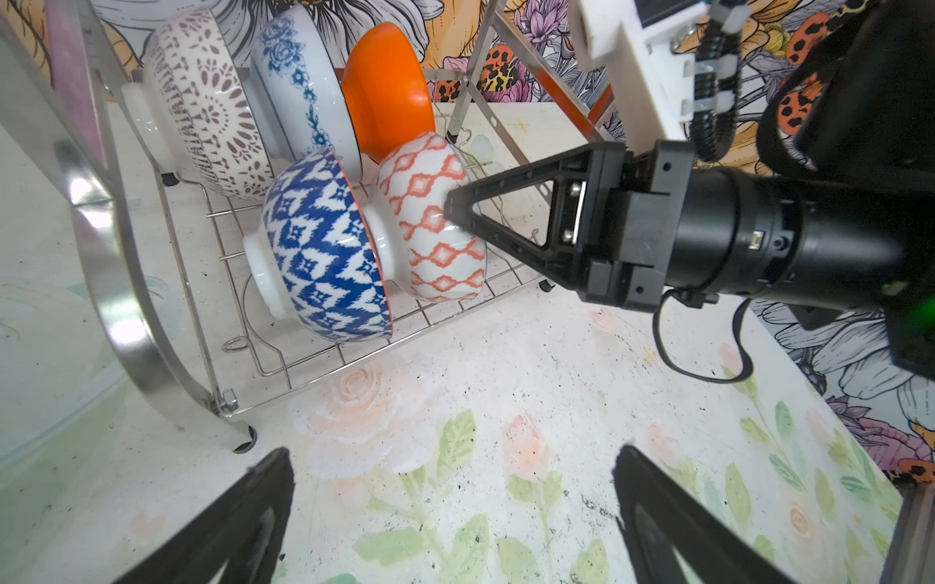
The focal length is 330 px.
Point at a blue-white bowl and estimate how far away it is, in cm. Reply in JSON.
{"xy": [313, 260], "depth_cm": 15.5}
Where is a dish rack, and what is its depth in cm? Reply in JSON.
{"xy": [206, 410], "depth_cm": 14.9}
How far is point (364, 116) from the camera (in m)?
0.257
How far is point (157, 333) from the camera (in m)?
0.124
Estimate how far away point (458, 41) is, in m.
0.449
